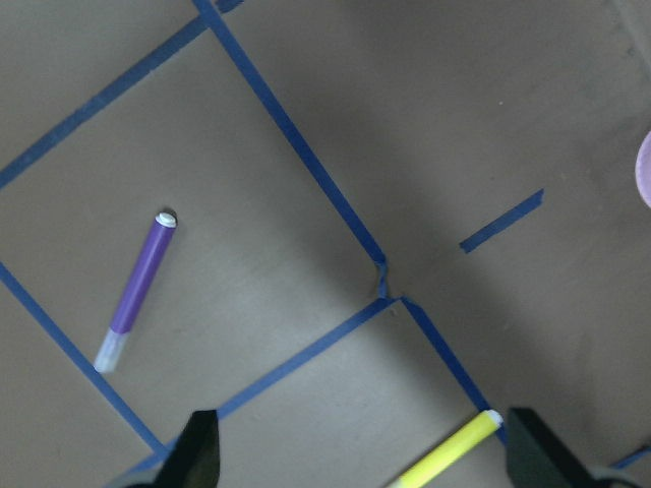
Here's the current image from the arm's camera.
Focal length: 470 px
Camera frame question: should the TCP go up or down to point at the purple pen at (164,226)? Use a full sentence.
To line up on the purple pen at (164,226), the camera view shows the gripper should go up.
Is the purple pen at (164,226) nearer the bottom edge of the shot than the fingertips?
No.
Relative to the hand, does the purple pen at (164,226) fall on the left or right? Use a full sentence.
Relative to the gripper, the purple pen at (164,226) is on the left.
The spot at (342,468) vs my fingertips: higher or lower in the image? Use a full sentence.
In the image, the spot at (342,468) appears lower than the fingertips.
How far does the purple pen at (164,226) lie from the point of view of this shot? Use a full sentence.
The purple pen at (164,226) sits 13.4 in from the camera.
